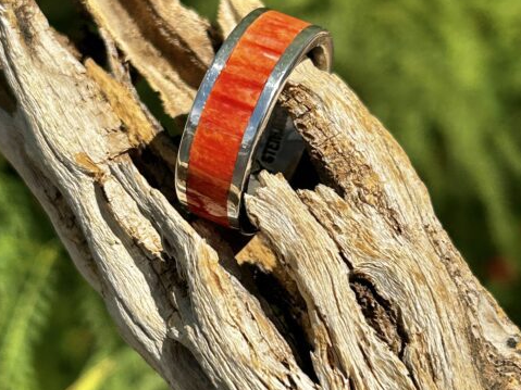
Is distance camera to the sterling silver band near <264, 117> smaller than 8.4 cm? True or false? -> false
